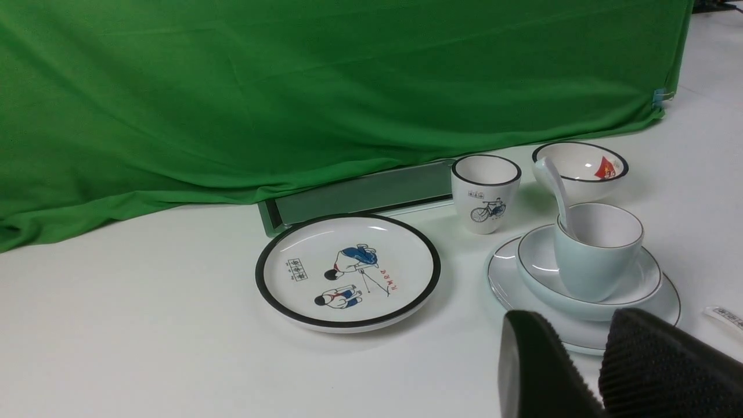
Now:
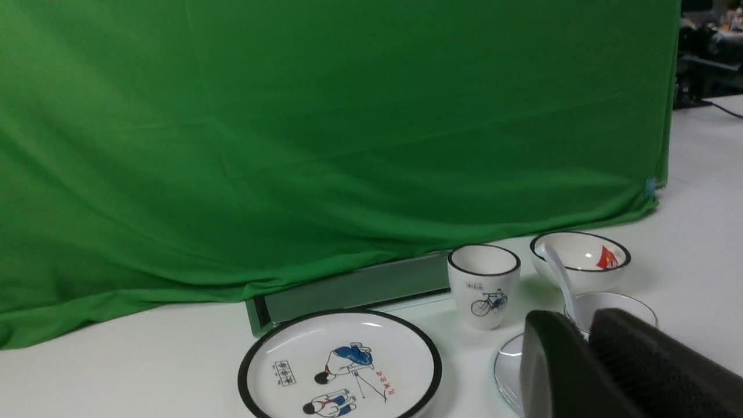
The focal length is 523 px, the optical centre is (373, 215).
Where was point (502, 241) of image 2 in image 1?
[506, 149]
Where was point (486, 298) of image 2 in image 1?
[486, 206]
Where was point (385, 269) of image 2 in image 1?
[390, 176]
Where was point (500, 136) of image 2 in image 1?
[510, 43]
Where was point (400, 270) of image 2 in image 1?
[405, 177]
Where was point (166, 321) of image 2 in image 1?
[184, 221]
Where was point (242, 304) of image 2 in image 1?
[255, 206]
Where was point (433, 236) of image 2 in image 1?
[438, 144]
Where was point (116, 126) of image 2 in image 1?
[125, 28]
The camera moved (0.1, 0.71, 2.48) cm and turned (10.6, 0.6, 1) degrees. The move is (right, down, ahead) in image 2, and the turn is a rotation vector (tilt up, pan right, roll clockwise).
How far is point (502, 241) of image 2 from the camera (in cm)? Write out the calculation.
Same point in image 1: (506, 149)
Lens distortion: small
Without the rotation = (506, 149) rotated by (-10.6, -0.6, -1) degrees = (499, 244)
Disparity in x = 499 - 502 = -3 px, too small to triangulate
Estimated depth ~ 79.5 cm
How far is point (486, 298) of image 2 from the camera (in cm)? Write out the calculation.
Same point in image 1: (486, 206)
Lens distortion: small
Without the rotation = (486, 206) rotated by (-10.6, -0.6, -1) degrees = (482, 302)
Disparity in x = 482 - 486 = -4 px, too small to triangulate
Estimated depth ~ 55.0 cm
